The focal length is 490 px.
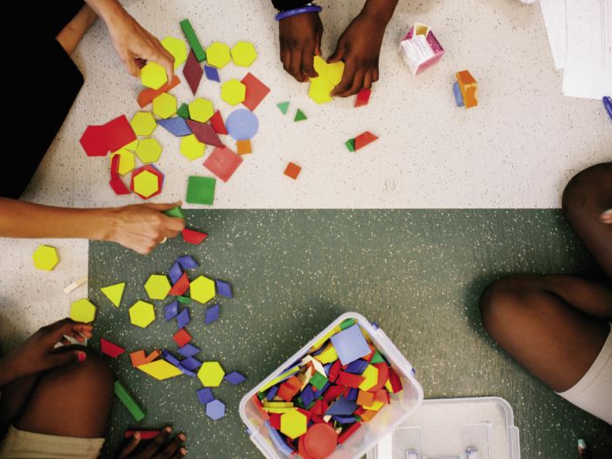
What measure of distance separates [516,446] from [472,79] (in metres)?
0.81

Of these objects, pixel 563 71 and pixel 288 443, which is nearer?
pixel 288 443

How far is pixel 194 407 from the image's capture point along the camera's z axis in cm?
102

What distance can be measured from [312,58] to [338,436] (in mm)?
777

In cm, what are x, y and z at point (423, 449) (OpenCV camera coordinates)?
(25, 47, 104)

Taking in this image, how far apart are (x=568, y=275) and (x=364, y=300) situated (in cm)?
45

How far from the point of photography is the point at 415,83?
111 cm

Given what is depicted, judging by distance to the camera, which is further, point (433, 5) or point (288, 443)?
point (433, 5)

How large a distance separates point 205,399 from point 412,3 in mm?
994

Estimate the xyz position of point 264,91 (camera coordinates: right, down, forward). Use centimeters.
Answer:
(-9, -30, 108)

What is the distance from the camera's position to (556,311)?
976mm

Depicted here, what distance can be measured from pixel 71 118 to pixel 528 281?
104cm

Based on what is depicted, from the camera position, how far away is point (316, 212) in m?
1.07

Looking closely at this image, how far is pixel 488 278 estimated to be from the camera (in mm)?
1087

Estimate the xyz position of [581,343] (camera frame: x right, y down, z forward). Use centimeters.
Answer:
(54, 22, 95)

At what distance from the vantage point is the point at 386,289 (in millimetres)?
1071

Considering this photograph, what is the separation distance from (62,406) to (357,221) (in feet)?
2.23

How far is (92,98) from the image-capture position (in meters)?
1.07

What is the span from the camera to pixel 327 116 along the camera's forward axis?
1.09m

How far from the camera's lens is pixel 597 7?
3.80 ft
